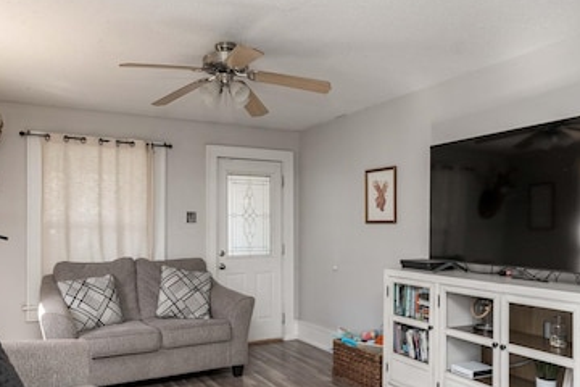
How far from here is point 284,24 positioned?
260 cm

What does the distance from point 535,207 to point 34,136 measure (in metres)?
3.89

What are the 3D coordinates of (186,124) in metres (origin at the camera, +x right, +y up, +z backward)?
(-1.07, 0.69, -4.79)

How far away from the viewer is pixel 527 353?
256cm

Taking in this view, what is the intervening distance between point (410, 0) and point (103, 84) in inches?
92.2

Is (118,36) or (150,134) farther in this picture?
(150,134)

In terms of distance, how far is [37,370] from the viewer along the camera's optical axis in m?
2.19

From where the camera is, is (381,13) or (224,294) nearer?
(381,13)

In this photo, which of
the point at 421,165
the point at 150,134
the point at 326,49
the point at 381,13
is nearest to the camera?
the point at 381,13

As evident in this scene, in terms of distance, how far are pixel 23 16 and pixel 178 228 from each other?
2605 millimetres

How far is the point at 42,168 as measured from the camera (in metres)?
4.05

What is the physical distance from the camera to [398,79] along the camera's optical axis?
3644 mm

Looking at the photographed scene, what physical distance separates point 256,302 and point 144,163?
190cm

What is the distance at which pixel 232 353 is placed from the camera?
385 cm

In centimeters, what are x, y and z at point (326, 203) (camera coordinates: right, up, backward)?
(36, -12, -496)

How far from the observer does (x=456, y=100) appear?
3.59 meters

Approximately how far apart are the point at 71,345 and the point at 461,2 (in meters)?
2.61

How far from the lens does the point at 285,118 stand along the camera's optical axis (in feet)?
15.6

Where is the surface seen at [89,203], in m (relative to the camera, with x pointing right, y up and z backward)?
(-1.85, -0.10, -4.23)

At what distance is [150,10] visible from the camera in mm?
2388

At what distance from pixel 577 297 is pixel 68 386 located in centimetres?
256

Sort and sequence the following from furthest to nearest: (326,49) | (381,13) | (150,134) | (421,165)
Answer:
(150,134), (421,165), (326,49), (381,13)

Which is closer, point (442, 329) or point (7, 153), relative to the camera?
point (442, 329)
